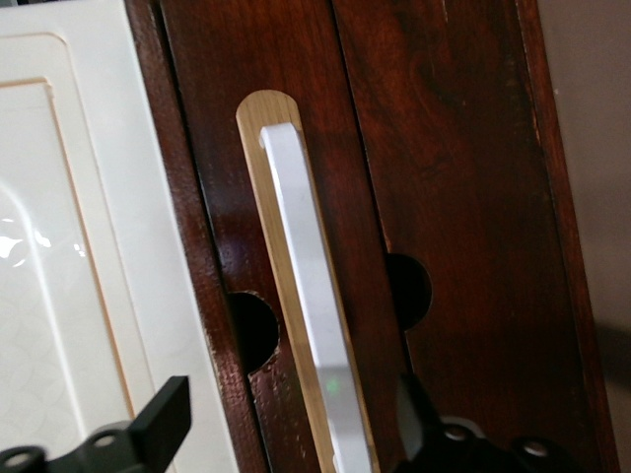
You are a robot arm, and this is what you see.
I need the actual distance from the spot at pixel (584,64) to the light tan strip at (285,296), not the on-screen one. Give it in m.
0.182 meters

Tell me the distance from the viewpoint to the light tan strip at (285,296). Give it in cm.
18.1 centimeters

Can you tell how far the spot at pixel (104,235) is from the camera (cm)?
17.2 centimeters

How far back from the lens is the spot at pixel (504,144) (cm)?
20.0 centimeters

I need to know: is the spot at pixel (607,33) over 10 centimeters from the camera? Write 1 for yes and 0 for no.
1

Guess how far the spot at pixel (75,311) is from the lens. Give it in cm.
17.1 centimeters

